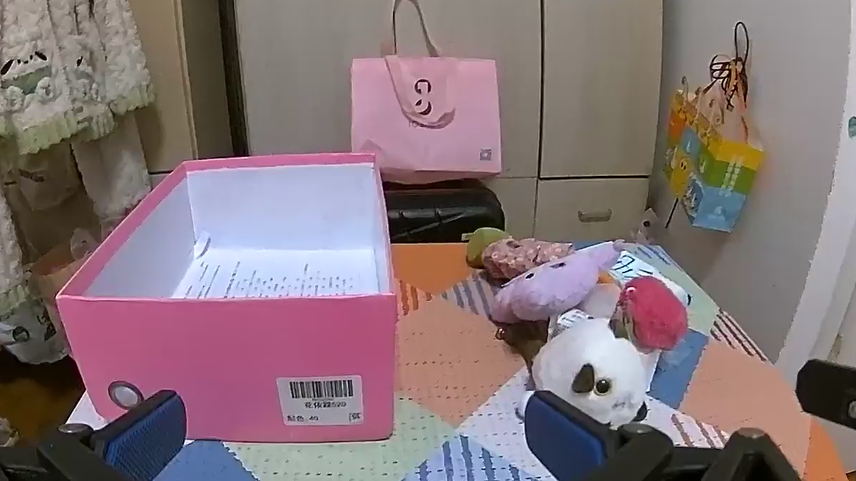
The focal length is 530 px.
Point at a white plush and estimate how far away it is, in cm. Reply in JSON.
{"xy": [590, 367], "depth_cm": 29.1}
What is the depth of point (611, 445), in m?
0.09
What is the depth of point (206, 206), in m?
0.56
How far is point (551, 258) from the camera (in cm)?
46.0
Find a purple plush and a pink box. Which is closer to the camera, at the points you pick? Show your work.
Purple plush: at (554, 286), depth ≈ 37.2 cm
Pink box: at (278, 335), depth ≈ 29.1 cm
Compare the depths: 29.1 < 37.2
Closer: pink box
